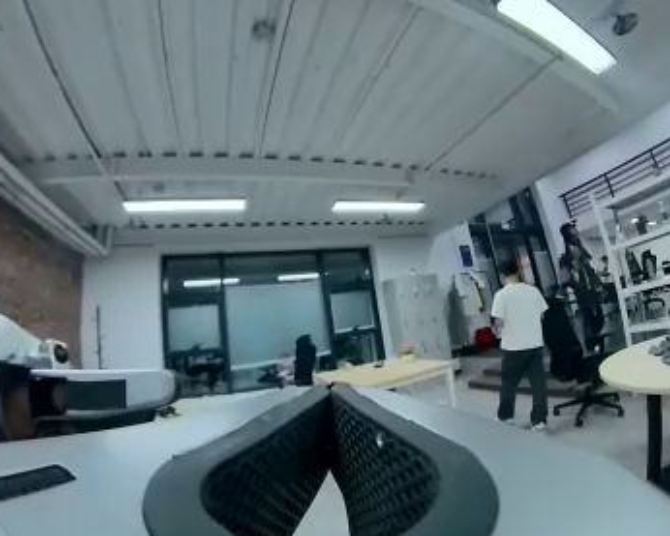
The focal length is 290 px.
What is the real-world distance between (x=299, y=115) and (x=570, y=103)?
2.658 meters

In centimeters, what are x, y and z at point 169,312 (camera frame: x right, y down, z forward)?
(-247.3, 69.8, 399.5)

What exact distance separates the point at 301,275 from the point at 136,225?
2680mm

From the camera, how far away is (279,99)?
6.367 ft

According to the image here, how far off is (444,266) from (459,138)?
318.2 cm

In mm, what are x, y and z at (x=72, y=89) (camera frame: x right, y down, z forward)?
(-1804, -1194, 1356)

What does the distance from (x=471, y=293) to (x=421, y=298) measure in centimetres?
128.2

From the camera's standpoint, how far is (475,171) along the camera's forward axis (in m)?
3.504

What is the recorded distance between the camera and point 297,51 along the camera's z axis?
5.051 ft

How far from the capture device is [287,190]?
3457 millimetres

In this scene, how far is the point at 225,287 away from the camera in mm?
4361

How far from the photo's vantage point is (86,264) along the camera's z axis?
135.75 inches

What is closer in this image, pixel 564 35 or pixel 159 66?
pixel 564 35

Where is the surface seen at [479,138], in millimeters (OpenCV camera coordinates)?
(1549, -1362, 2752)

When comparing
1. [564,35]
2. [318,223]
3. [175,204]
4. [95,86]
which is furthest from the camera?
[318,223]

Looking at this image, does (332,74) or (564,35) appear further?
(332,74)

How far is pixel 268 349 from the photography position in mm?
4396

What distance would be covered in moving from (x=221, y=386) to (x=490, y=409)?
3.587 meters

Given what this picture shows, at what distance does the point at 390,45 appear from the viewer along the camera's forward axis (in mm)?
1573

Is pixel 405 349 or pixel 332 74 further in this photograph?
pixel 405 349

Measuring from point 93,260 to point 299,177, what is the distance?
11.042 ft

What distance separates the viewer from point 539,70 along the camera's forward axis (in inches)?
70.05

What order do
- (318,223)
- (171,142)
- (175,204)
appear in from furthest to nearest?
(318,223) → (175,204) → (171,142)
